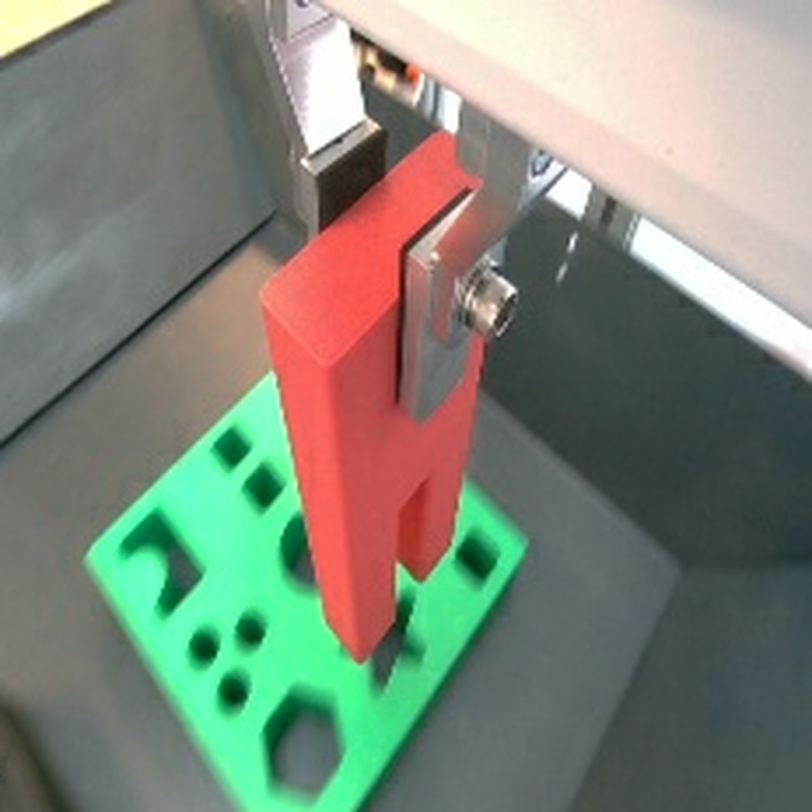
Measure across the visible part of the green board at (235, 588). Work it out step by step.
Physical span ≈ 24.0 cm
Edges: (126, 516), (423, 714)
Span in pixels = √((423 - 126)² + (714 - 516)²) = 357 px
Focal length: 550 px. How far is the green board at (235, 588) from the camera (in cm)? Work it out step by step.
Distance from the camera = focal length × physical span / span in pixels = 550 × 24.0 / 357 = 37.0 cm
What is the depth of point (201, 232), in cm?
58.0
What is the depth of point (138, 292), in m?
0.55
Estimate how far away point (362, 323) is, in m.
0.13
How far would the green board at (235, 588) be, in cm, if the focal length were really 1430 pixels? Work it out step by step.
Distance from the camera = focal length × physical span / span in pixels = 1430 × 24.0 / 357 = 96.1 cm
